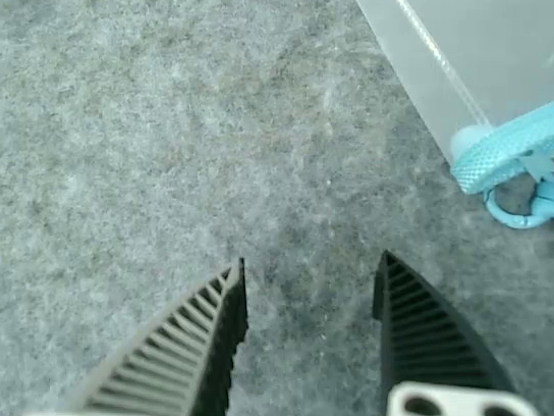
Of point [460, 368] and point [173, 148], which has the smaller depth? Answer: point [460, 368]
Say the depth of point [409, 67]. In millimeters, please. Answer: 156
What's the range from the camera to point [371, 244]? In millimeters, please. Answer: 145
